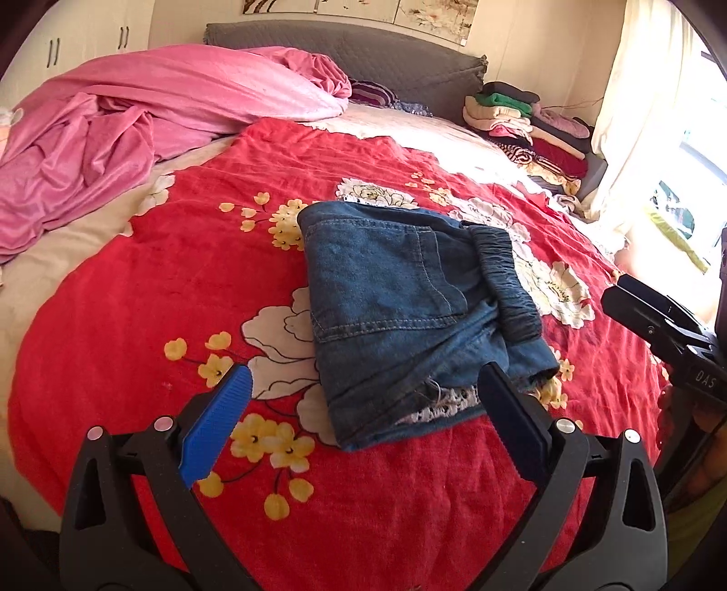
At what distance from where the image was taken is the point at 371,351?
0.140 m

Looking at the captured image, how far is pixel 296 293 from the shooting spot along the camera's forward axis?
215 millimetres

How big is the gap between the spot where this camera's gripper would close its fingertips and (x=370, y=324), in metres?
0.028

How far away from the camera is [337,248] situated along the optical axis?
7.42 inches

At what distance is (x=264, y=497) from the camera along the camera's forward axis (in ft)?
0.364

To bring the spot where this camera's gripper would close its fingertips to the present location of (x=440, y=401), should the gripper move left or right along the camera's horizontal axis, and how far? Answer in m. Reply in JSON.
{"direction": "right", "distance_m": 0.045}

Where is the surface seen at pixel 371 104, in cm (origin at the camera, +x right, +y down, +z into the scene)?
(5.5, -109.7, 140.1)

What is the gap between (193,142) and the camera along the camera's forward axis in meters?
0.465

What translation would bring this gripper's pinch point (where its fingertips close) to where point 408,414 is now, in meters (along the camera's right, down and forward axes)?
(0.022, 0.024, -0.010)

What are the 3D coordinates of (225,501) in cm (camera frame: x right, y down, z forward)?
(-7.3, 11.2, 10.3)

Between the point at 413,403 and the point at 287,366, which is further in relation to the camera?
the point at 287,366

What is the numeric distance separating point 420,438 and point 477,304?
0.093 metres

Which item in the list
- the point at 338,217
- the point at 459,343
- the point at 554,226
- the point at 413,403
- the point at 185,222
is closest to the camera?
the point at 413,403

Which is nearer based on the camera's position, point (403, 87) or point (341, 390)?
point (341, 390)

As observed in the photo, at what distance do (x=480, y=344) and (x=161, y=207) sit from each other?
338 millimetres

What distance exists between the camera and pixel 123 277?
183 millimetres

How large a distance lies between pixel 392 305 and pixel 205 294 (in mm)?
143

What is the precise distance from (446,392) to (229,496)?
12.7 cm

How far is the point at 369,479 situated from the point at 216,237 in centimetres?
24.2

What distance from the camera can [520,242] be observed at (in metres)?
0.383

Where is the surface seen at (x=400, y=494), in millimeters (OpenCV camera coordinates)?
(21, 116, 126)

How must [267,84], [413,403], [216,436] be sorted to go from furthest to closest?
[267,84] → [413,403] → [216,436]

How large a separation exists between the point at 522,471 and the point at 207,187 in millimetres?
369

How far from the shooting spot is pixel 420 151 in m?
0.621

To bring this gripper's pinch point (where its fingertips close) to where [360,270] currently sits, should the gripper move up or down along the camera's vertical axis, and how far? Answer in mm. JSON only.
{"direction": "up", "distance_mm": 47}

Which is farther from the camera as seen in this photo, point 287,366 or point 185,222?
point 185,222

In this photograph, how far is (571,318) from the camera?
266 mm
